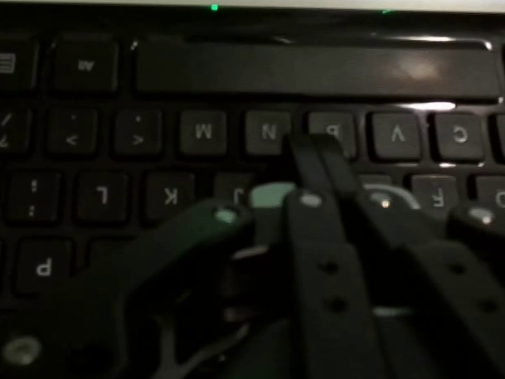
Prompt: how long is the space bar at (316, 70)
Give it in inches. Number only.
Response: 4.4

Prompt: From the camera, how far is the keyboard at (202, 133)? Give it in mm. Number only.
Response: 177

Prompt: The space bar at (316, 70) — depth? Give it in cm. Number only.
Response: 18.5

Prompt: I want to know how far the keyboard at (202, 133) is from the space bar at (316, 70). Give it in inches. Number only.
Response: 1.6

